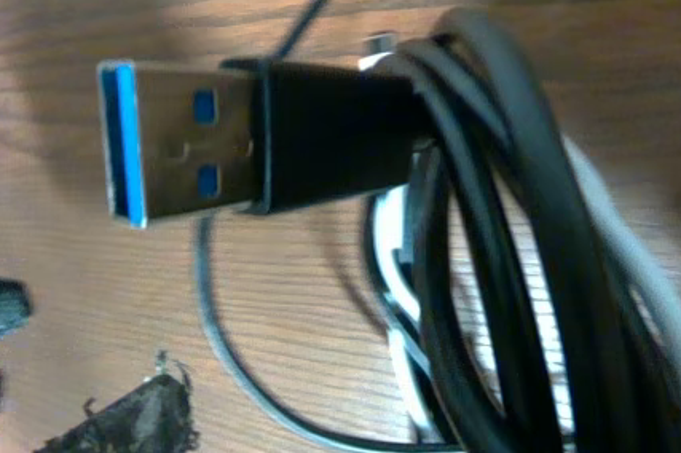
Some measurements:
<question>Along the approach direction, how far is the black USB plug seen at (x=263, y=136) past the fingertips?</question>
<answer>~0.9 cm</answer>
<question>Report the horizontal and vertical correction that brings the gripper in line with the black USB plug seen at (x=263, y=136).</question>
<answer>left 1.8 cm, up 5.2 cm</answer>
